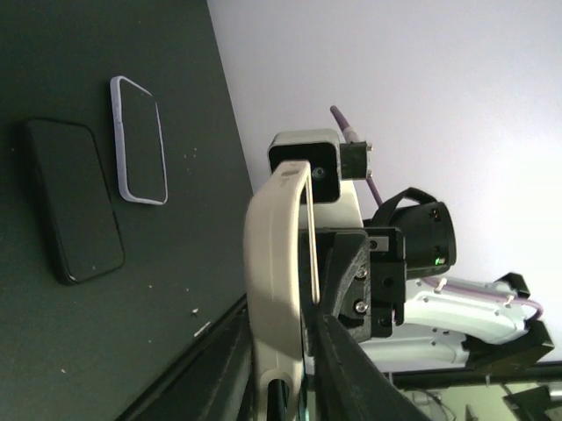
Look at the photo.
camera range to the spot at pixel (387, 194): 30.4 inches
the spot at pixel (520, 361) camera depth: 16.6 inches
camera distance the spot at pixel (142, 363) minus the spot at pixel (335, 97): -16.0 inches
